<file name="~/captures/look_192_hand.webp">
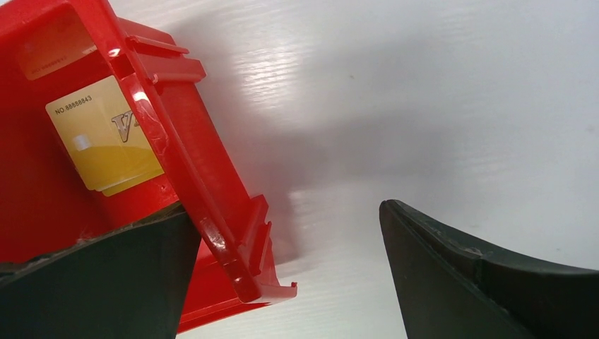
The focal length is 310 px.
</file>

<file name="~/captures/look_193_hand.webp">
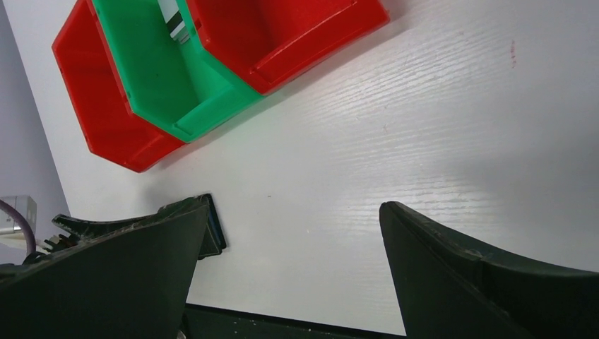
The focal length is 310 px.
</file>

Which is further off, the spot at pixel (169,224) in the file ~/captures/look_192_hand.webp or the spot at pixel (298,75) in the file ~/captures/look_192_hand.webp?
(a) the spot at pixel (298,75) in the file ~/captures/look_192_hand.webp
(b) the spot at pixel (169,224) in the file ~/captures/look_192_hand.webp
a
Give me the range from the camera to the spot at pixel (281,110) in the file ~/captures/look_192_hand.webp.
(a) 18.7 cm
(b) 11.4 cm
a
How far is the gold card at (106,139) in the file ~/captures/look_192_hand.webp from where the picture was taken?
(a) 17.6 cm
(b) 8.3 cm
a
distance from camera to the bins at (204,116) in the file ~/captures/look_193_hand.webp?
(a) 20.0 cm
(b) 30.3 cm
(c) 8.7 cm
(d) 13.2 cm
b
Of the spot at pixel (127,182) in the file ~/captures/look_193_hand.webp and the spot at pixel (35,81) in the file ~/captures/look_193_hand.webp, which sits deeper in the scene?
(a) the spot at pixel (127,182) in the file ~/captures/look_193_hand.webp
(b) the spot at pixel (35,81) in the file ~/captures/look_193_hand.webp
b
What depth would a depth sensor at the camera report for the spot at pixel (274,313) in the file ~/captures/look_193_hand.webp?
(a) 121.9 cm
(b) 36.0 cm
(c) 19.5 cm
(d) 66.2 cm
b
